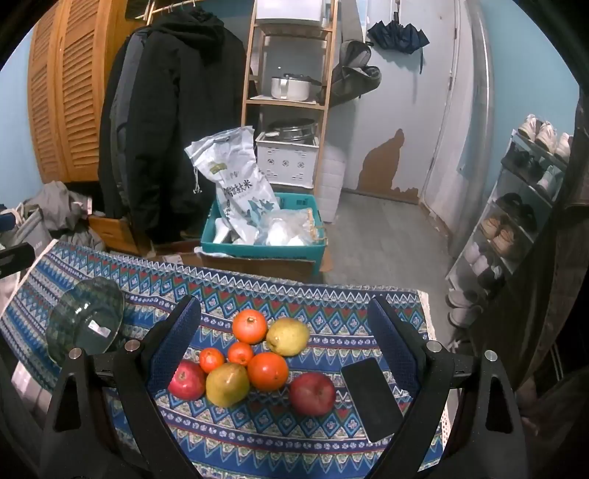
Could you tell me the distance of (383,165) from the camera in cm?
154.6

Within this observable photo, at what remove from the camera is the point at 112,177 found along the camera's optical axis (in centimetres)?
61.5

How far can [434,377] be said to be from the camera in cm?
5.4

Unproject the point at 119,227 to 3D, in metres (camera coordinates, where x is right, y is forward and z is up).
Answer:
(-0.770, 0.853, 0.051)

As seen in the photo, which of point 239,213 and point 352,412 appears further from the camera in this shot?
point 239,213

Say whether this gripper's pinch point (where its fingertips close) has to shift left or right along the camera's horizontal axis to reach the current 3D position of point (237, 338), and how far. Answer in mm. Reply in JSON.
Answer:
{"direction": "left", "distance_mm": 83}

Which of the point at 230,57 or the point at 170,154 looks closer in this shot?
the point at 170,154

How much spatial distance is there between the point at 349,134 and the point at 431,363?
1138mm

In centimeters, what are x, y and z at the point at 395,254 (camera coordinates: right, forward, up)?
(62.6, 118.2, -9.0)

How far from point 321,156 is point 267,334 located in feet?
2.039

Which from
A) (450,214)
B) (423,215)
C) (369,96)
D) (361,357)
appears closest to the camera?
(361,357)

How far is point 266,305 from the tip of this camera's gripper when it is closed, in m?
0.329

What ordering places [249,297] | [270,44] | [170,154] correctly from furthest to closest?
[270,44] → [170,154] → [249,297]

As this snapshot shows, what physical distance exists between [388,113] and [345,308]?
1450 mm

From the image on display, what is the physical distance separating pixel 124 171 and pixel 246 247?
19.18 inches

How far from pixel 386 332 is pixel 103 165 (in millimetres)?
911

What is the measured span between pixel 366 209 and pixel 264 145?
1.045m

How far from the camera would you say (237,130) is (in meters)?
0.623

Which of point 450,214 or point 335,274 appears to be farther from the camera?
point 450,214

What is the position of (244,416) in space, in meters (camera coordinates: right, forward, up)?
(-0.064, 0.271, -0.279)

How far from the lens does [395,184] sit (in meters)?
1.626

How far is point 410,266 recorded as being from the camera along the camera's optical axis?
1.103 m

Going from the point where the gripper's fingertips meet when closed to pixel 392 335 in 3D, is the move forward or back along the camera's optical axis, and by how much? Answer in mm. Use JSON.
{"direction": "back", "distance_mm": 46}

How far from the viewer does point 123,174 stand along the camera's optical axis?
0.590 m

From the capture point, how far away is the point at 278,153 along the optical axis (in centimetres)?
75.8

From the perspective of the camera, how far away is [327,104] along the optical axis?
0.673 meters

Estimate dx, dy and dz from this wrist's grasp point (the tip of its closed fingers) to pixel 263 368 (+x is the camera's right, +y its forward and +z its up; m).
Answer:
(-0.033, 0.170, -0.158)
